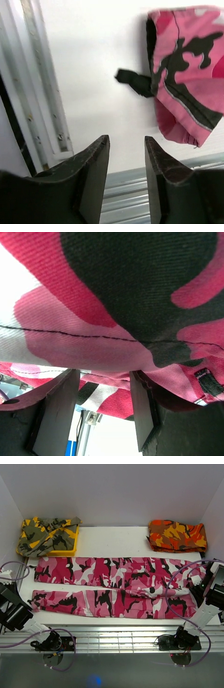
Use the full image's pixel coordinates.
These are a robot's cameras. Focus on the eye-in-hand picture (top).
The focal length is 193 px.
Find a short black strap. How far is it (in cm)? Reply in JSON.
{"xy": [132, 80], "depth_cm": 20.5}
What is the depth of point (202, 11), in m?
0.170
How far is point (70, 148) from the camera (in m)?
0.233
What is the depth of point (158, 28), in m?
0.161
